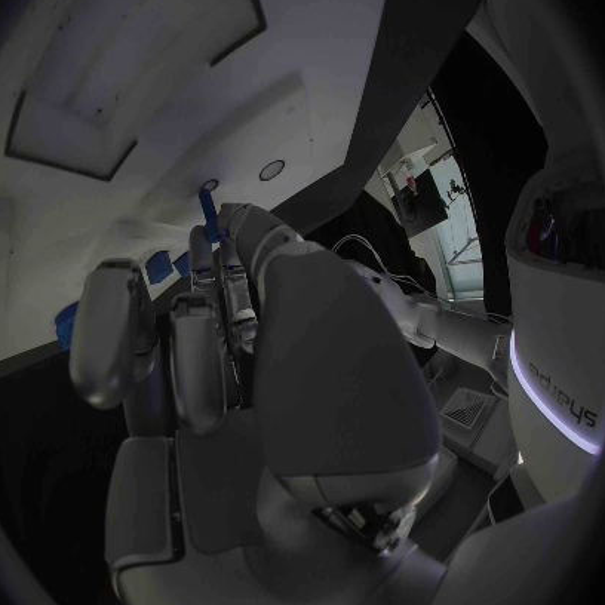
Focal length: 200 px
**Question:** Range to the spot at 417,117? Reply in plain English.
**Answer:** From where the picture was taken, the spot at 417,117 is about 1159 mm away.

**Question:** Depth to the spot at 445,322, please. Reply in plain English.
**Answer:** Seen from the camera, the spot at 445,322 lies at a depth of 425 mm.

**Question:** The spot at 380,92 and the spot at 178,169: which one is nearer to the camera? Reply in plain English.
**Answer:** Looking at the spot at 380,92 and the spot at 178,169, what sits nearer the lens is the spot at 178,169.

